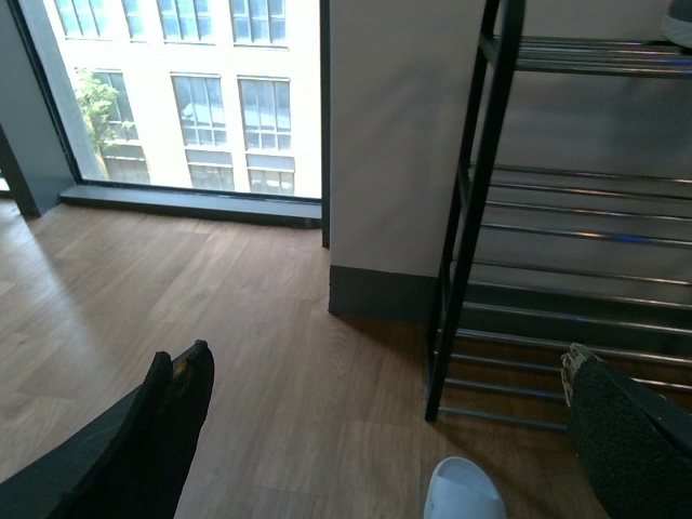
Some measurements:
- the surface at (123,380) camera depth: 0.735 m
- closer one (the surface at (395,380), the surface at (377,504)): The surface at (377,504)
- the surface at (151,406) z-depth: 0.074 m
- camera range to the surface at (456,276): 0.502 m
